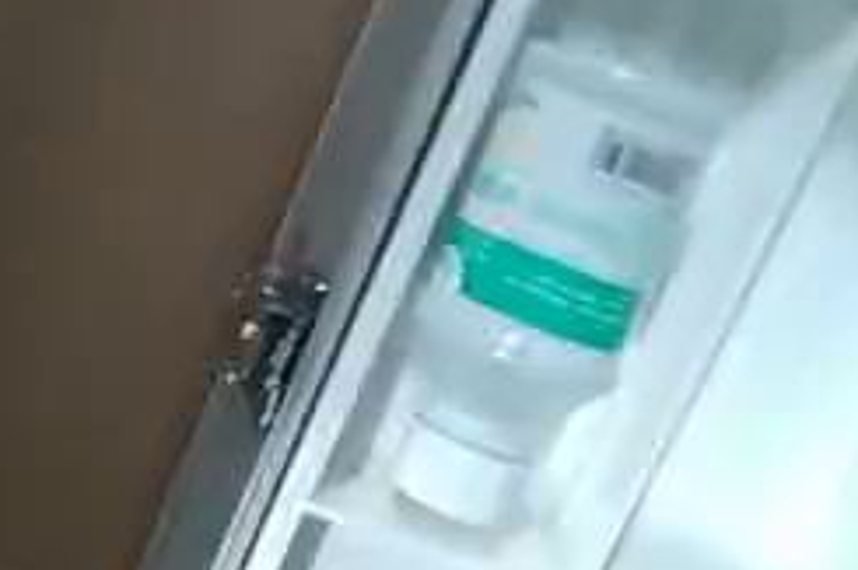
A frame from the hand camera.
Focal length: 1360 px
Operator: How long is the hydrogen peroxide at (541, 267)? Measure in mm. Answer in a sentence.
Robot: A ruler laid along the hydrogen peroxide at (541, 267) would read about 96 millimeters.
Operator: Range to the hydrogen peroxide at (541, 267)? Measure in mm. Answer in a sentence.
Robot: The estimated depth of the hydrogen peroxide at (541, 267) from the camera is 266 millimeters.
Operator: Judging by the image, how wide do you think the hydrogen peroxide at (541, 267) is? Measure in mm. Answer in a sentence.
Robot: The width across the hydrogen peroxide at (541, 267) works out to 42 millimeters.
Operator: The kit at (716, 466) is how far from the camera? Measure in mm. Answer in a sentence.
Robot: From the look of it, the kit at (716, 466) is 326 millimeters from the camera.
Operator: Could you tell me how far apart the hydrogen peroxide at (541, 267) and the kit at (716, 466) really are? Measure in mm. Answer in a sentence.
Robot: As the crow flies, the hydrogen peroxide at (541, 267) to the kit at (716, 466) is 92 millimeters.
